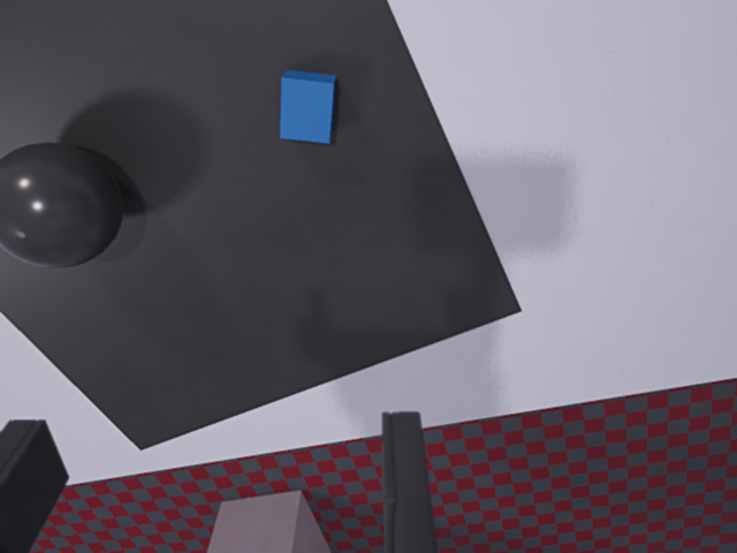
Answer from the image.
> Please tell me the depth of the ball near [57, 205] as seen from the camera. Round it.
27 cm
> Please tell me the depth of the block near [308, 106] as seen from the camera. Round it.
29 cm
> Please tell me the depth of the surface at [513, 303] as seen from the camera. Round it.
37 cm
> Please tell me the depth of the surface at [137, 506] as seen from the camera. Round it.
164 cm
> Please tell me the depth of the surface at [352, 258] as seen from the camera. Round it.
35 cm
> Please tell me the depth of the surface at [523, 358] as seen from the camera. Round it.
39 cm
